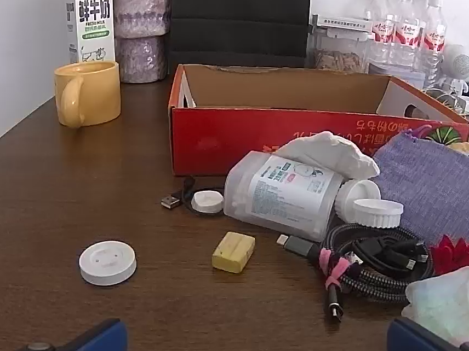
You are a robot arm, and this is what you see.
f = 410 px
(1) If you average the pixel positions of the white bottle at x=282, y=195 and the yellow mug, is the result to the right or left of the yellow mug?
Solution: right
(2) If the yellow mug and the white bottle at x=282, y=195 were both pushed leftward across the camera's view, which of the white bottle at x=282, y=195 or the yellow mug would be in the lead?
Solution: the yellow mug
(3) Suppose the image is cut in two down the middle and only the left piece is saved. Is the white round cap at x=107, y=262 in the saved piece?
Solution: yes
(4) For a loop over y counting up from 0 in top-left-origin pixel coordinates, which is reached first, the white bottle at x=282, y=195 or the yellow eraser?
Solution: the white bottle
